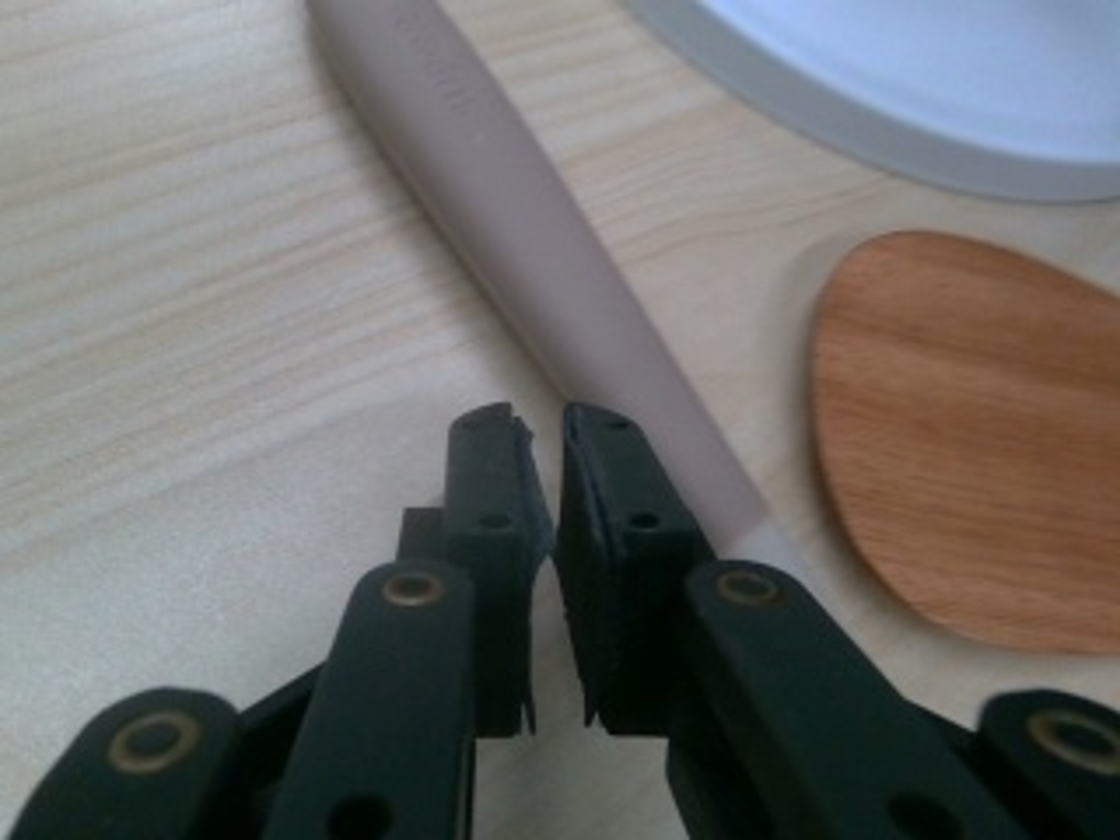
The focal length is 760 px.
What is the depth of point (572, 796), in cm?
10.5
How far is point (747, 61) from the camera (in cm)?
15.1
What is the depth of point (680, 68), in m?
0.157
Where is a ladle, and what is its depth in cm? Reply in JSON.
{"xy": [547, 260], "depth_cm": 11.7}
